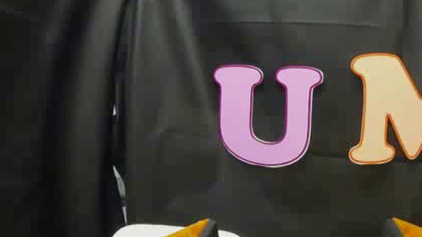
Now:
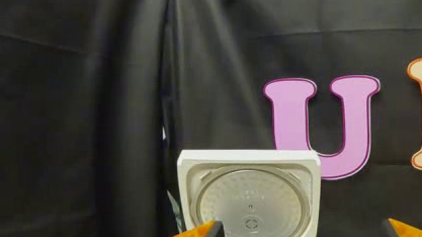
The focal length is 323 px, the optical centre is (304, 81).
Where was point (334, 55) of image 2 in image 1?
[283, 45]
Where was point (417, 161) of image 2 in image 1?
[354, 155]
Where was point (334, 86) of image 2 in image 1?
[280, 75]
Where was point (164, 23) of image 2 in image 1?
[125, 3]
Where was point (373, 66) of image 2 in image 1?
[320, 58]
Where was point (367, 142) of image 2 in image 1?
[307, 132]
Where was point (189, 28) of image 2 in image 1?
[149, 9]
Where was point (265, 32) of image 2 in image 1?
[220, 19]
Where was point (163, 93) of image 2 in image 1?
[117, 71]
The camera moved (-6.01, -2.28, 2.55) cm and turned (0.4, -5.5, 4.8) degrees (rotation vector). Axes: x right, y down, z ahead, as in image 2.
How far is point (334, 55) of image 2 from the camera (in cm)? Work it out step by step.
Match in image 1: (283, 45)
Lens distortion: too large to triangulate
Estimated depth ≈ 78.2 cm
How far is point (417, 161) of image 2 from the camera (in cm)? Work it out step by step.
Match in image 1: (354, 155)
Lens distortion: too large to triangulate
Estimated depth ≈ 69.8 cm
